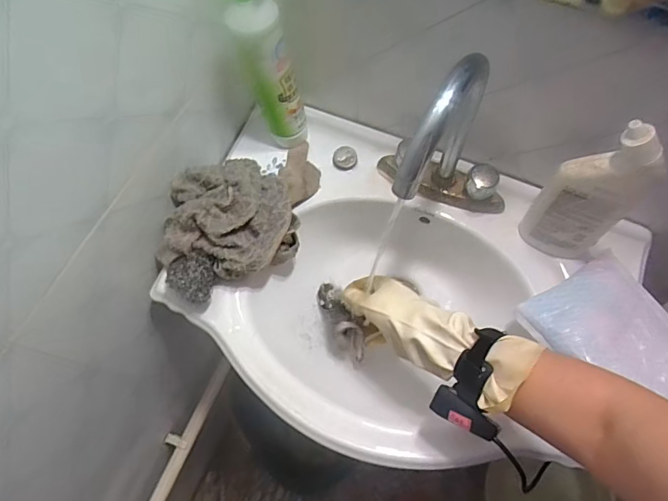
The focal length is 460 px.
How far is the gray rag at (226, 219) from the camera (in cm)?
59.0
